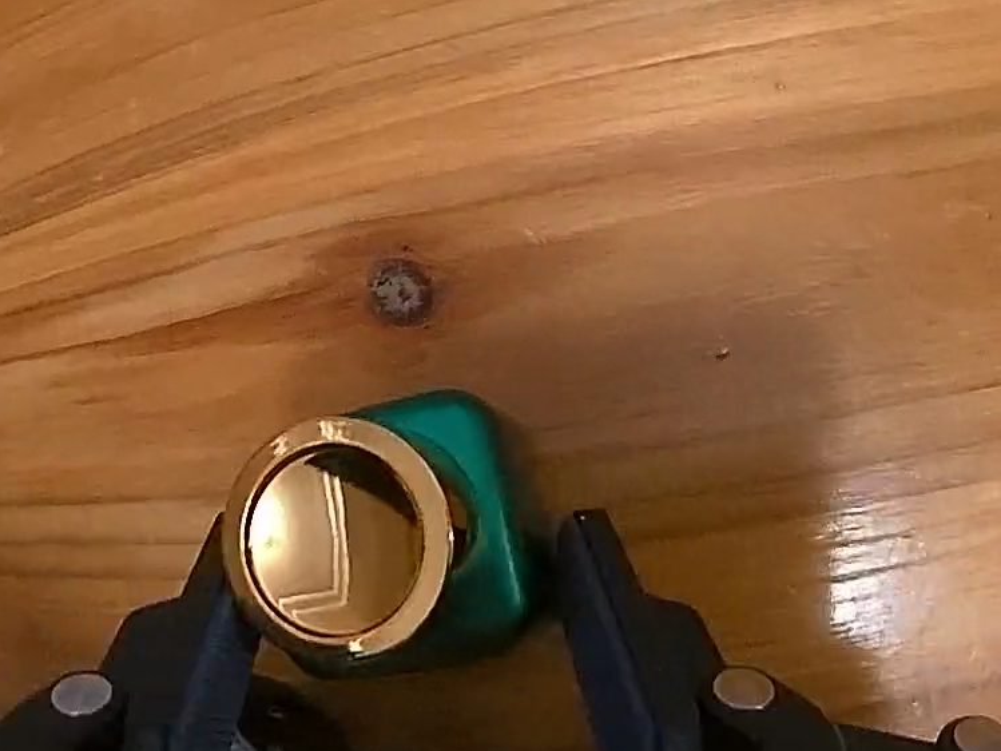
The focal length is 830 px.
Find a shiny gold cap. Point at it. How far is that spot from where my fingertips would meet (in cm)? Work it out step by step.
Where the fingertips would meet: at (420, 549), depth: about 12.9 cm
Shiny gold cap: at (338, 525), depth: about 9.4 cm
Ahead = object depth - fingertip depth = 9.4 - 12.9 = -3.5 cm
Right of the fingertips: about -1.0 cm
Down from the fingertips: about -1.3 cm
Total distance = sqrt(ahead^2 + right^2 + down^2) = sqrt((-3.5)^2 + (-1.0)^2 + (-1.3)^2) = 3.9 cm
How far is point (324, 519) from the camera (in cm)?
9.4
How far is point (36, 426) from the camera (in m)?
0.164
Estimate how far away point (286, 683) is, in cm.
13.4
